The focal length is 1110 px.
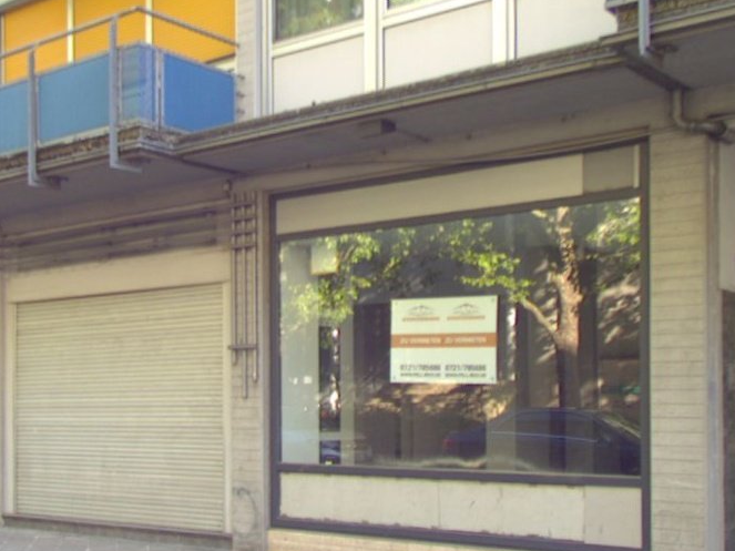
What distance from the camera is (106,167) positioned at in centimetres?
1003

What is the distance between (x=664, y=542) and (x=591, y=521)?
0.60 metres

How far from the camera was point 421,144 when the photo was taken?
963 cm

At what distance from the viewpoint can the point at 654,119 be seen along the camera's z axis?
8.61 meters

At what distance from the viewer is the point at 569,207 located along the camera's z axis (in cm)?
899

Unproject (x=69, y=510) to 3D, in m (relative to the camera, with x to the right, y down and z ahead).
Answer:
(-3.32, 2.53, 11.83)

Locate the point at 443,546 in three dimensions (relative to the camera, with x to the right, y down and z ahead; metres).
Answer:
(0.63, 2.20, 9.22)

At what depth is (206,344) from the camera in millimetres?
10890

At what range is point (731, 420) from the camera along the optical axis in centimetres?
833

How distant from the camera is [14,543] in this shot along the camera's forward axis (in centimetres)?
1134

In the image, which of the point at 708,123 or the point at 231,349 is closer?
the point at 708,123

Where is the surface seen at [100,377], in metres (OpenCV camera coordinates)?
(-2.90, 1.07, 11.72)

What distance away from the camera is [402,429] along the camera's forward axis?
67.7ft

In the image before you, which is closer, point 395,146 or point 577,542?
point 577,542

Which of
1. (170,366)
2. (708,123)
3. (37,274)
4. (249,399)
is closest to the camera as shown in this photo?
(708,123)

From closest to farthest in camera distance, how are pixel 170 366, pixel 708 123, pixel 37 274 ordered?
pixel 708 123 < pixel 170 366 < pixel 37 274

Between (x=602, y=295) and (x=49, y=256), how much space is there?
836 centimetres

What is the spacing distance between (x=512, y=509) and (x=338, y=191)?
3.17m

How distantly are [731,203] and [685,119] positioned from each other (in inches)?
28.3

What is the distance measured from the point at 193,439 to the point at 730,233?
527 cm

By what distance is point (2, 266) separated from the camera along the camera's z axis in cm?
1245

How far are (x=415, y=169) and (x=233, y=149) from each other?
1.57 m

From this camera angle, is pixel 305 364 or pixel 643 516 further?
pixel 305 364
